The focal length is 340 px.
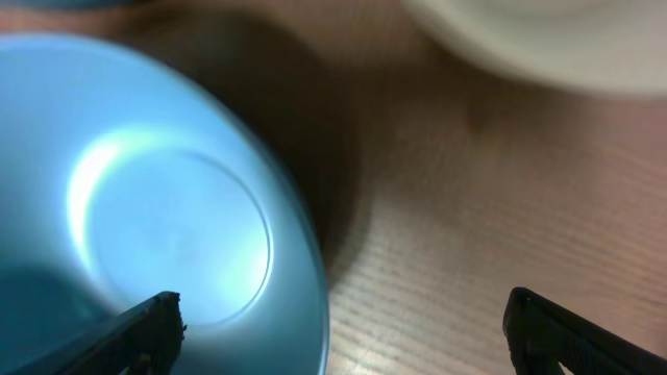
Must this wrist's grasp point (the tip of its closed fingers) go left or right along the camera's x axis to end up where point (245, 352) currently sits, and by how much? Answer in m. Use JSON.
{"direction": "left", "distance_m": 0.043}

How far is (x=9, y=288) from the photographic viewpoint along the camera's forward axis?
0.153 metres

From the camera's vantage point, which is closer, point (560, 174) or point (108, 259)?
point (560, 174)

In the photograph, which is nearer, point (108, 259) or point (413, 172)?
point (413, 172)

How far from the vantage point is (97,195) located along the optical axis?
6.68 inches

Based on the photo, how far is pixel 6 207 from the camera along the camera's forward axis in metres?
0.148

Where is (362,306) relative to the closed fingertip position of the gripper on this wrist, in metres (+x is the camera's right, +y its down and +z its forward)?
(0.014, 0.026, 0.074)

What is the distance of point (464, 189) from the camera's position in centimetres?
15.4

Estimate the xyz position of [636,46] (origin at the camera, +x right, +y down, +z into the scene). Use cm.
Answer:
(12.3, -5.8, 13.7)

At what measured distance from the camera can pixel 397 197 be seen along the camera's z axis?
0.520 feet

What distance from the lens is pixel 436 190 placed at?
0.156m

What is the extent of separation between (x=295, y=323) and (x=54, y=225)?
0.130 metres

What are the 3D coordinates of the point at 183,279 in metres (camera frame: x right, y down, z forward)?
(-0.079, 0.047, 0.174)

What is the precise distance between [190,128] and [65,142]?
0.055m

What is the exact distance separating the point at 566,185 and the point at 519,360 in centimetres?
10.0

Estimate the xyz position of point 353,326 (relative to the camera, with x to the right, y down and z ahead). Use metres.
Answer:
(0.009, 0.070, 0.172)

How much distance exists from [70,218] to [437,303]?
0.188 m

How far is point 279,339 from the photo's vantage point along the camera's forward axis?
14.9 cm

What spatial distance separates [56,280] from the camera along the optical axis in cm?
16.7

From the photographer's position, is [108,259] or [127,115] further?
[108,259]

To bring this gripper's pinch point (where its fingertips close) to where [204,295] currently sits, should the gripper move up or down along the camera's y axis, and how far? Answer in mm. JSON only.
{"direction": "down", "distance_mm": 22}

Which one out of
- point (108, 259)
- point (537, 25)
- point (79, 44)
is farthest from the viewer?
point (108, 259)

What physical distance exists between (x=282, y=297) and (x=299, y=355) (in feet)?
0.105

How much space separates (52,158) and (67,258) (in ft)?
0.178

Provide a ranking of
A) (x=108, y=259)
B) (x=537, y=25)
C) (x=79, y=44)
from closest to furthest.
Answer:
(x=79, y=44), (x=537, y=25), (x=108, y=259)

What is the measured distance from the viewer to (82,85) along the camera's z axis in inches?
4.77

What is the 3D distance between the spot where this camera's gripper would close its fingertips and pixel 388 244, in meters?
0.072
